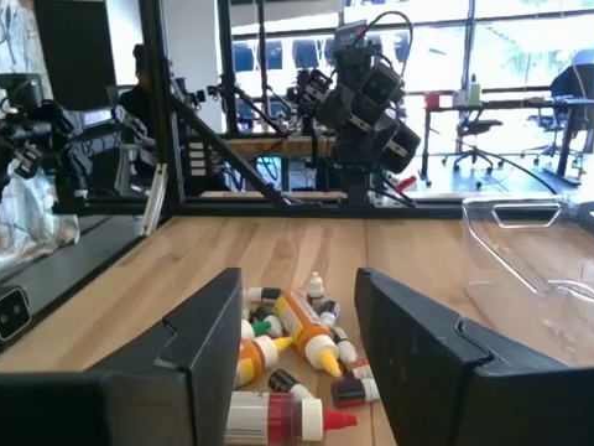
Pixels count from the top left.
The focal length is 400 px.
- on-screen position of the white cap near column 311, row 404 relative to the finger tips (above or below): Below
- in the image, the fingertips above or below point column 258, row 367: Above
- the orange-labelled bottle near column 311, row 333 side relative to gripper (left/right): Right
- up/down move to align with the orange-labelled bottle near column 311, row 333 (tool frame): Down 167 mm
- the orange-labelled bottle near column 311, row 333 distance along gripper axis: 211 mm
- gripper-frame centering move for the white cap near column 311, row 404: Right 18 mm, down 166 mm
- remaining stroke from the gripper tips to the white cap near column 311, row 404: 126 mm
